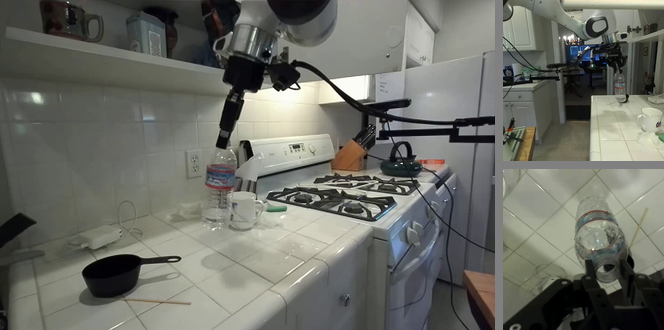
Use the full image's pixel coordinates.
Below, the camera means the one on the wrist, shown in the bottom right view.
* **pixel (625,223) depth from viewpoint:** 44.1 cm.
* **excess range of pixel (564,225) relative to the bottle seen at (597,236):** 25.9 cm.
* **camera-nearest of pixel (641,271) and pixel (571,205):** Pixel (571,205).
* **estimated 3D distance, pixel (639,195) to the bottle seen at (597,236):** 26.1 cm.
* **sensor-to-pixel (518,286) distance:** 61.2 cm.
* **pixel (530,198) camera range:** 40.1 cm.
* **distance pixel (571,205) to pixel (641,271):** 31.9 cm.
